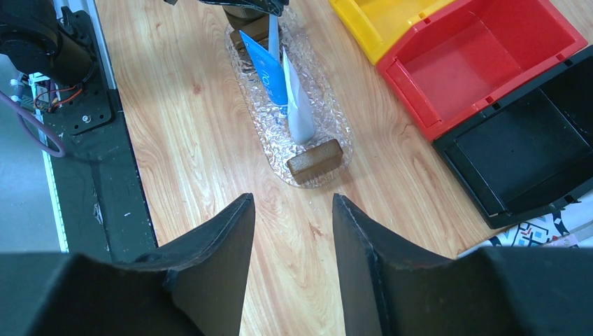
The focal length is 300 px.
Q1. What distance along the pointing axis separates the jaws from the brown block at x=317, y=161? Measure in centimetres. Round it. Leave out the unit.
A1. 12

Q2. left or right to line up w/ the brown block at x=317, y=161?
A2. right

